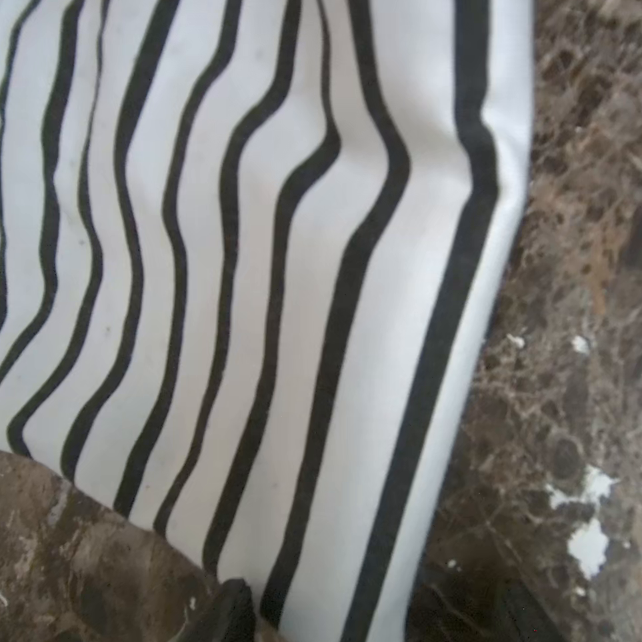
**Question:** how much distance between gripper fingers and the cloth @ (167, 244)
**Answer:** 10.2 cm

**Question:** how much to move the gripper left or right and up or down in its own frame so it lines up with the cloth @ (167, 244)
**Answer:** 5.8 cm left / 5.5 cm up

